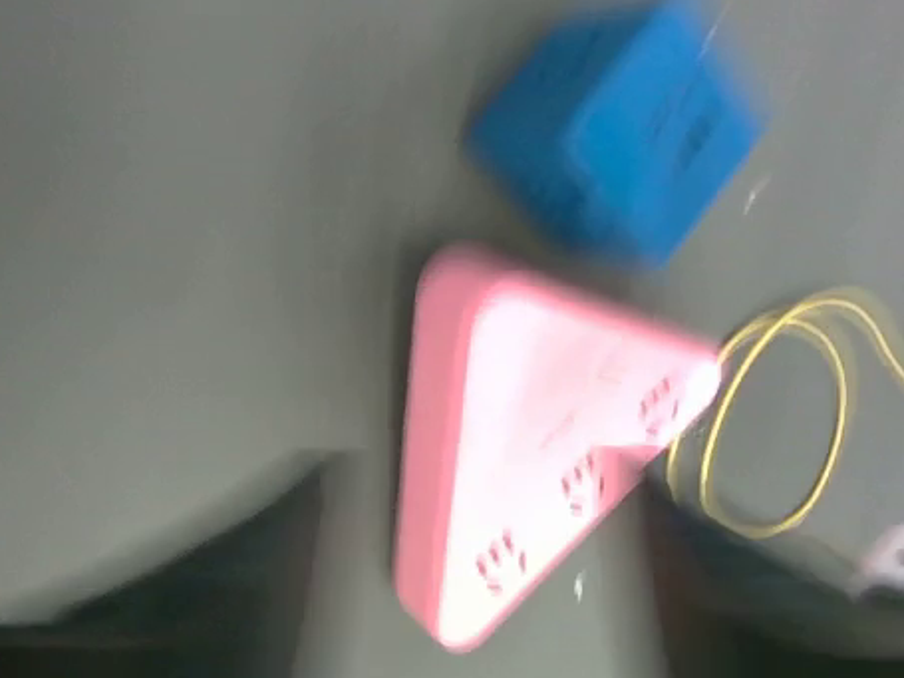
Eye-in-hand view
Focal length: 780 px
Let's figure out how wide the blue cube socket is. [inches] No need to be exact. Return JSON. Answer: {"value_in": 3}
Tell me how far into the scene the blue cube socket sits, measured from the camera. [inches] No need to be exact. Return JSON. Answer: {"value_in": 9}
